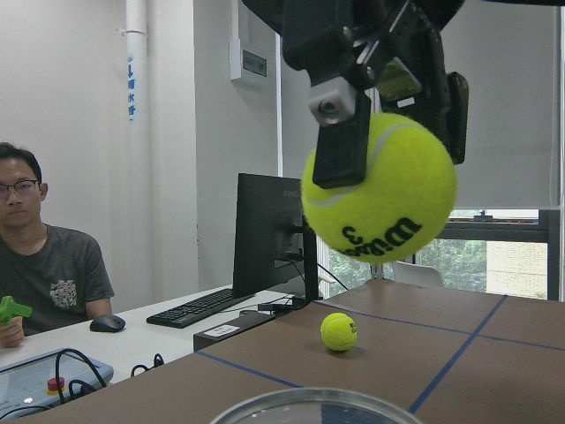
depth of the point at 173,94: 2.44 m.
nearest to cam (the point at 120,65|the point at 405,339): The point at 405,339.
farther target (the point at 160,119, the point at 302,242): The point at 160,119.
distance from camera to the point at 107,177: 2.53 m.
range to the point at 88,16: 2.41 m.
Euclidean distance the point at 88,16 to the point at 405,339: 2.54 m.
